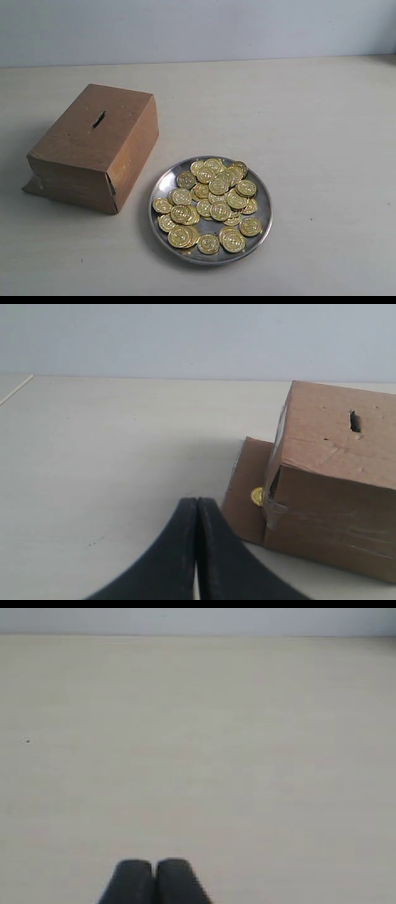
<question>distance from the spot at (112, 819) to the spot at (196, 830), in cm?</question>
<answer>Roughly 5.8 centimetres in a straight line.</answer>
<question>depth of the spot at (65, 693)
[cm]</question>
<answer>That's 57.4 centimetres.</answer>
<question>What depth does the camera see the spot at (196, 830) at, in cm?</question>
<answer>Looks like 41.7 centimetres.</answer>
